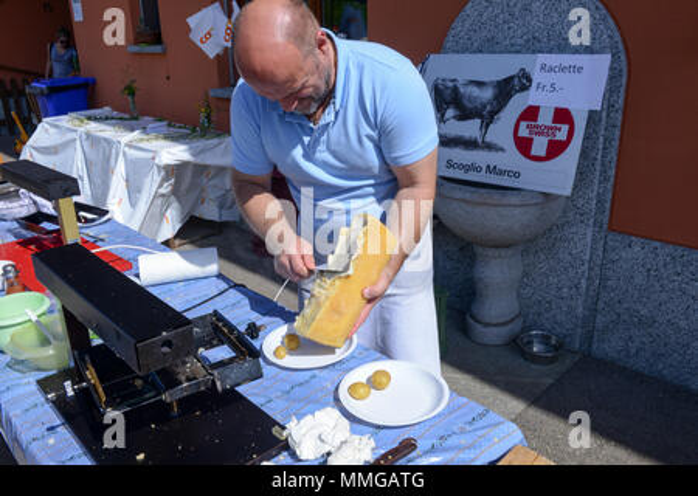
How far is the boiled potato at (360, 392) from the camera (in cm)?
156.3
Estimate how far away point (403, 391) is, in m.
1.558
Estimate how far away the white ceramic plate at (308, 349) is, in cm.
182.2
